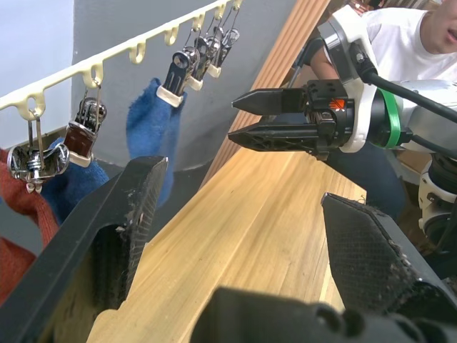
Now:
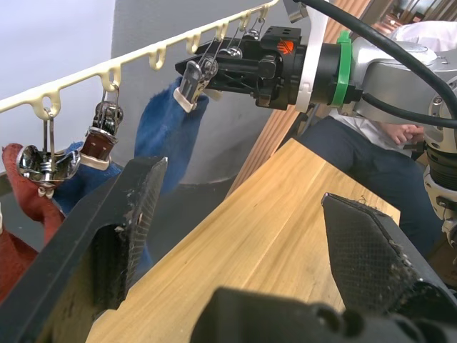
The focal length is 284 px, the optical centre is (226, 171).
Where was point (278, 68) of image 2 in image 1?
moved
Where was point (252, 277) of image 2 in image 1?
[232, 261]
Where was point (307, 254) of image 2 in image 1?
[283, 236]
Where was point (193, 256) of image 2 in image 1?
[174, 245]
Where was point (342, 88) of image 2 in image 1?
moved
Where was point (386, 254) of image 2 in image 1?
on the gripper
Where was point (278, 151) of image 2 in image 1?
hidden
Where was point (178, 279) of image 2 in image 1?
[160, 268]
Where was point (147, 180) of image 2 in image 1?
on the gripper
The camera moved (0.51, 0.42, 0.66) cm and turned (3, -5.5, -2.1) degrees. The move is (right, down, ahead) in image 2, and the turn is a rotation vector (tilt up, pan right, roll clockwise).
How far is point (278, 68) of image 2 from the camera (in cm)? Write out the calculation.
Match in image 1: it moved, so can't triangulate
Depth by eye: about 20.8 cm
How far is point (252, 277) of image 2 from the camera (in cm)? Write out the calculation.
Match in image 1: (232, 261)
Lens distortion: small
Without the rotation = (232, 261) rotated by (-3, 5.5, 2.1) degrees = (256, 279)
Parallax in x = 256 - 252 = 4 px, too small to triangulate
Depth by eye: about 34.3 cm
